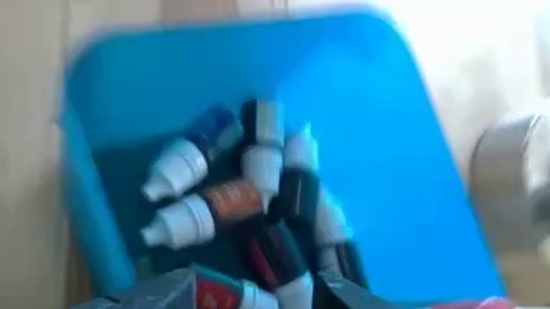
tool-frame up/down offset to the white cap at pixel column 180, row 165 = Up: 0.9 cm
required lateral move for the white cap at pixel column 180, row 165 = Left
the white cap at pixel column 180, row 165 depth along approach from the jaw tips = 7.2 cm
